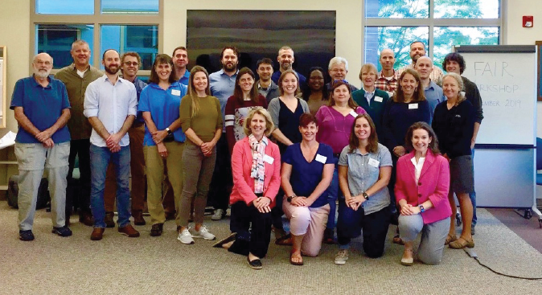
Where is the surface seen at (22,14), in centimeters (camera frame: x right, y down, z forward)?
(-300, -161, 618)

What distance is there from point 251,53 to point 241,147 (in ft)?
8.41

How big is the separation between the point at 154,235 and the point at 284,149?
47.8 inches

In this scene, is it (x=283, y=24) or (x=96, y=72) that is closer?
(x=96, y=72)

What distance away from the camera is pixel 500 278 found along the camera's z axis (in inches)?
121

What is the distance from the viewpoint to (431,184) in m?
3.42

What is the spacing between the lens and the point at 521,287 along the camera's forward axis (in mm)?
2906

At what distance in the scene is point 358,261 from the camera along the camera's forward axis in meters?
3.44

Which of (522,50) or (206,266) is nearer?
(206,266)

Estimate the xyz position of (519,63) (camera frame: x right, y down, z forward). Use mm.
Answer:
(2379, -810, 4914)

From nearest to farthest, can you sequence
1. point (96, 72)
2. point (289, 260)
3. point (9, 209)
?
point (289, 260) → point (96, 72) → point (9, 209)

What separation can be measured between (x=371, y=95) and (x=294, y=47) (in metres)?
1.88

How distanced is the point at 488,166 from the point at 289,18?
268 centimetres

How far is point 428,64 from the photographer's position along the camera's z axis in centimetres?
414

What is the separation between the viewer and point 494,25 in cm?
607

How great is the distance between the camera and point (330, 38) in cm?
580

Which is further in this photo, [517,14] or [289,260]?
[517,14]

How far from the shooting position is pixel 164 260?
336cm

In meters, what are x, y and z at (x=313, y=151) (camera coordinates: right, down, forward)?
(0.29, 0.03, 3.56)

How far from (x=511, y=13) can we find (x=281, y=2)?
8.72 ft

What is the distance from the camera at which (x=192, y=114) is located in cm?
379

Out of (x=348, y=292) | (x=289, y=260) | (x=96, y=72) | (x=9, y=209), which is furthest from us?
(x=9, y=209)

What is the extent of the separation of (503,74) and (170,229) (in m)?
3.45
